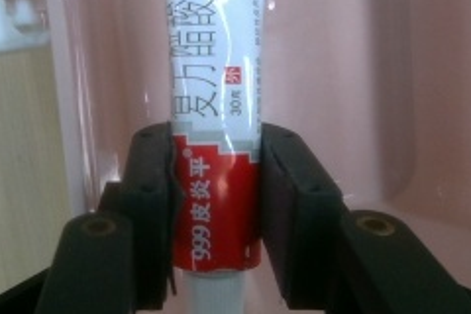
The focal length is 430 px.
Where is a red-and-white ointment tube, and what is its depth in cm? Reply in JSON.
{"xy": [214, 120], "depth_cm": 7.7}
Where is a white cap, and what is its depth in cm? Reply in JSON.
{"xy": [216, 311], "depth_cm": 9.1}
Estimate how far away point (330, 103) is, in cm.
21.5
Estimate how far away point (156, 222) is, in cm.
7.1
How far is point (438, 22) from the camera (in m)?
0.19
